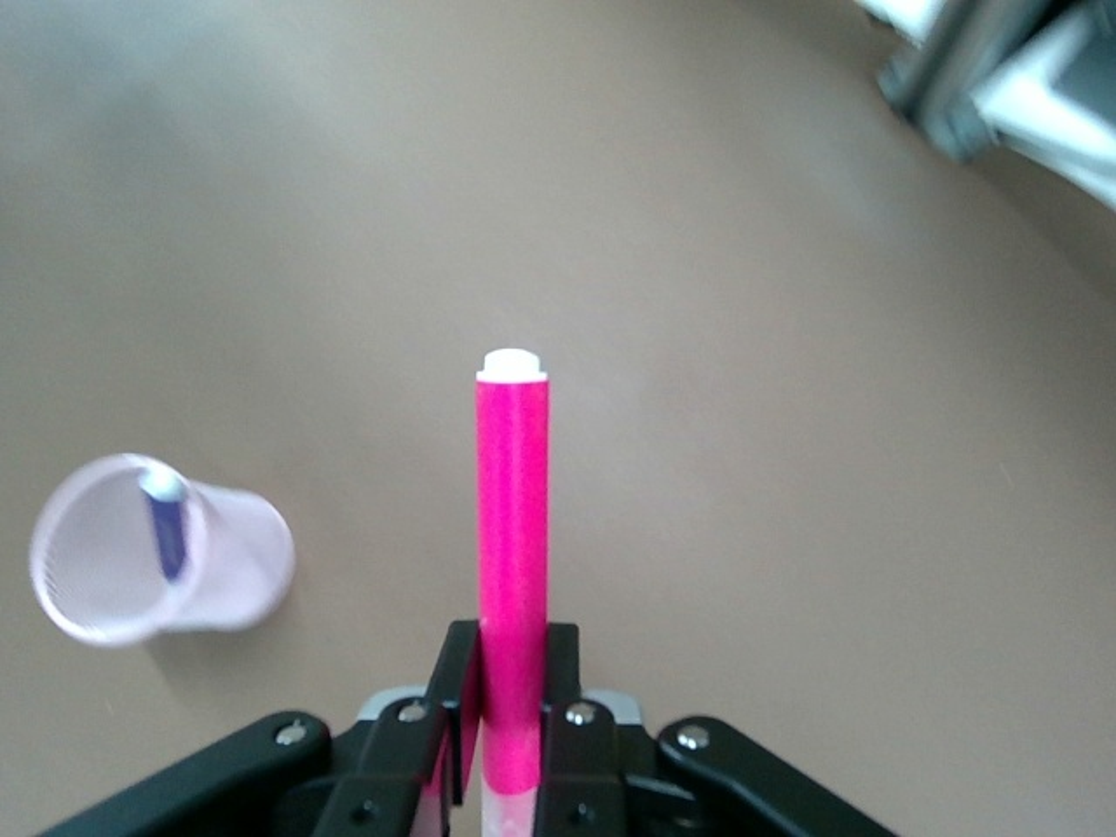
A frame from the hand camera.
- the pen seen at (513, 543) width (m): 0.015
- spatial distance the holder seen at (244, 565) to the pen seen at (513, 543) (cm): 30.6
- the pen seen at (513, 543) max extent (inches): 3.7
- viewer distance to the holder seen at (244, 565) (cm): 38.5
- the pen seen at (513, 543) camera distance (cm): 13.8
